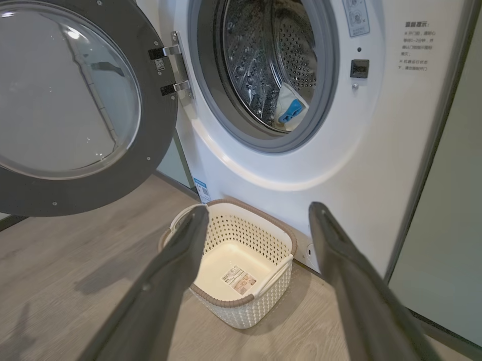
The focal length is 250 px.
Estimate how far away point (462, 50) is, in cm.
21.5
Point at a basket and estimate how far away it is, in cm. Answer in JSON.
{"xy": [250, 314], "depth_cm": 43.3}
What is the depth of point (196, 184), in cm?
77.8
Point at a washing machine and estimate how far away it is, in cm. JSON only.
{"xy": [341, 165], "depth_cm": 37.2}
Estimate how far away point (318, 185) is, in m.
0.419
